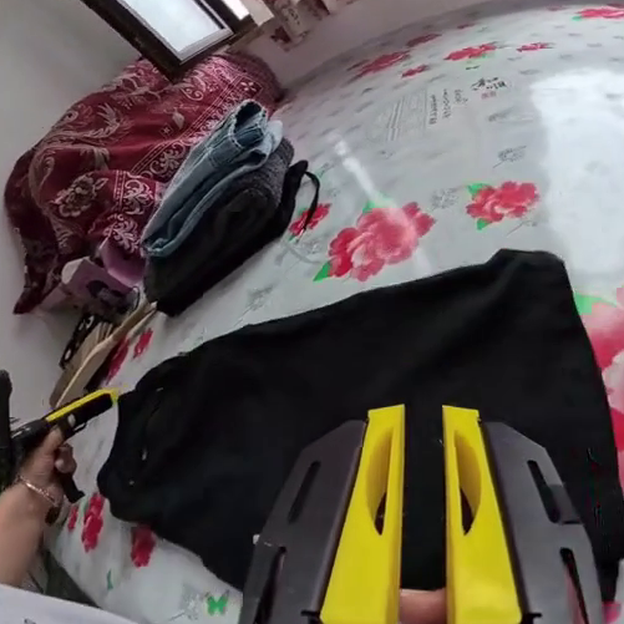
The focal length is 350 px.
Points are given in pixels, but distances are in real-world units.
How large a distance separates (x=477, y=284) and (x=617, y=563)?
238 millimetres

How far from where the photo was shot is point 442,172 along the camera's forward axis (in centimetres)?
44.3

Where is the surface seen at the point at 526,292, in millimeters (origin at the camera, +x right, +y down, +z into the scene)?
(166, -25, 245)

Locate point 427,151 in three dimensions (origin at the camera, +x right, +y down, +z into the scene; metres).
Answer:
(0.159, -0.254, 0.504)

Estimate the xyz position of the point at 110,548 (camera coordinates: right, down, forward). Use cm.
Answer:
(-37.1, 35.3, 46.1)

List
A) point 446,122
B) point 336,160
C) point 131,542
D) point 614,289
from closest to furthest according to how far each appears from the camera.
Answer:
1. point 614,289
2. point 131,542
3. point 446,122
4. point 336,160

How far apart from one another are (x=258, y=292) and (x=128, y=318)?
1.522ft

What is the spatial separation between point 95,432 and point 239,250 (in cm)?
55.1

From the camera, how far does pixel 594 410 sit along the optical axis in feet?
0.54

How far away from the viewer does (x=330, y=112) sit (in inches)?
37.82

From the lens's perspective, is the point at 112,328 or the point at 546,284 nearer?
the point at 546,284

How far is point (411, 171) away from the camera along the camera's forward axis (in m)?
0.49

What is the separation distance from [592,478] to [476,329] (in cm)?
14.2

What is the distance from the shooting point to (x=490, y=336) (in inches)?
9.64

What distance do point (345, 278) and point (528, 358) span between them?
244mm

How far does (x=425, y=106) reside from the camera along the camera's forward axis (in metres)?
0.63

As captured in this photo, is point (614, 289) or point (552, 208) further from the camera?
point (552, 208)

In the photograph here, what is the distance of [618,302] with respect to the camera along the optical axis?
7.89 inches

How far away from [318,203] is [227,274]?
0.666ft

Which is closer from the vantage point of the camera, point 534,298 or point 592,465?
point 592,465

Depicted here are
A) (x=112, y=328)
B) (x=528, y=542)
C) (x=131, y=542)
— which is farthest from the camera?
(x=112, y=328)

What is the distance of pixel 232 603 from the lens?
256 millimetres

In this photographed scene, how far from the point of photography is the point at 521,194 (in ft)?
1.09
